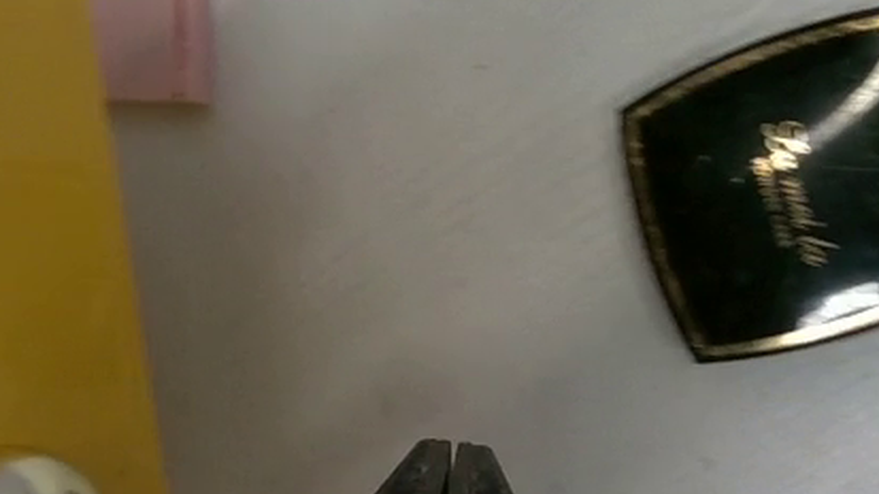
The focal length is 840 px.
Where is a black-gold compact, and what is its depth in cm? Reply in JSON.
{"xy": [799, 184], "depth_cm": 17.8}
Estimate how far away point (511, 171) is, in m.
0.214
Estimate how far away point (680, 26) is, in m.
0.197
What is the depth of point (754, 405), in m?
0.208
